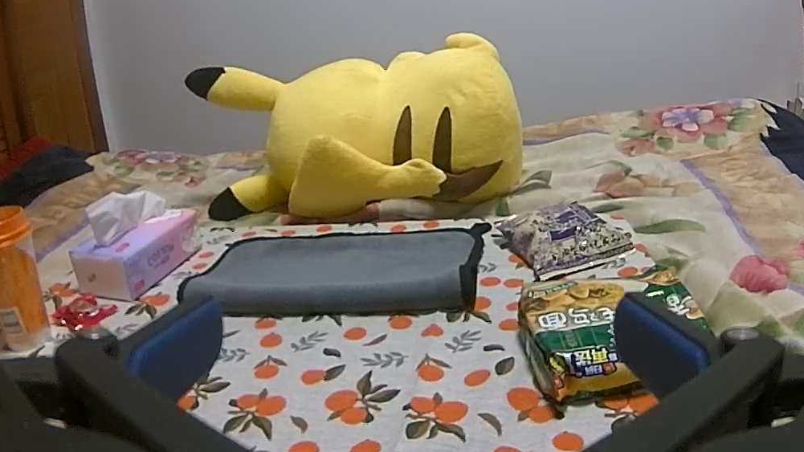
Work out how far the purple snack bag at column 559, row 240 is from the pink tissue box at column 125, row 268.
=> approx. 465 millimeters
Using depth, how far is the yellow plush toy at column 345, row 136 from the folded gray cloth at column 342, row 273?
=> approx. 280 millimeters
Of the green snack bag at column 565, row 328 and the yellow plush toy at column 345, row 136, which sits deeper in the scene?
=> the yellow plush toy
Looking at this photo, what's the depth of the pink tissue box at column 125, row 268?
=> approx. 580 millimeters
